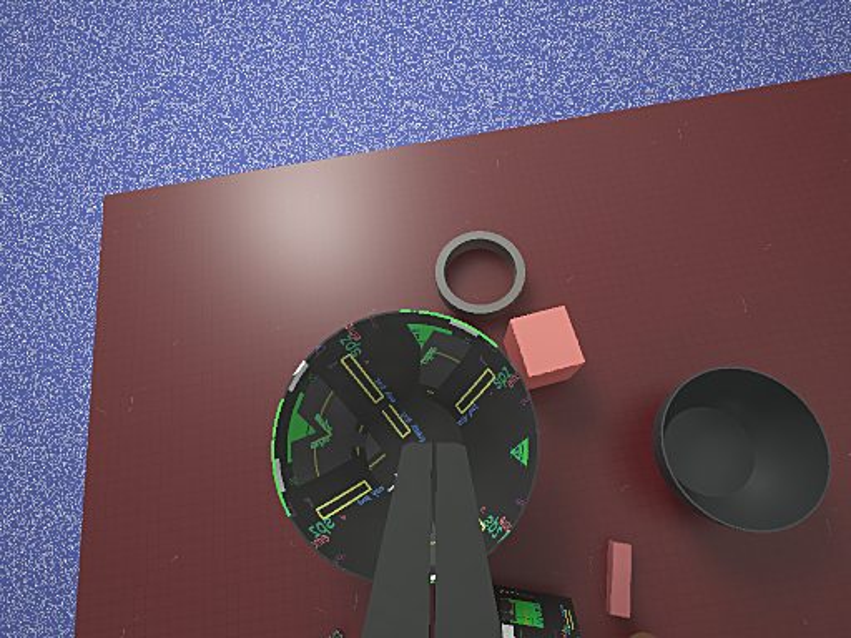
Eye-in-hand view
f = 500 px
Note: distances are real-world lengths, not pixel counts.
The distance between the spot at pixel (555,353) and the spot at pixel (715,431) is 18 centimeters.
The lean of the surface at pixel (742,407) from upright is 36 degrees.
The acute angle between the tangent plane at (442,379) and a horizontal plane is 55 degrees.
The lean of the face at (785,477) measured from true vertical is 26 degrees.
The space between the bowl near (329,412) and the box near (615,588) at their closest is 12 centimeters.
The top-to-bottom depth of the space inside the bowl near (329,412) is 10 centimeters.
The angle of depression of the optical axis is 71 degrees.
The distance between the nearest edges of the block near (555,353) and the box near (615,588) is 15 centimeters.
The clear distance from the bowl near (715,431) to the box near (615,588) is 6 centimeters.
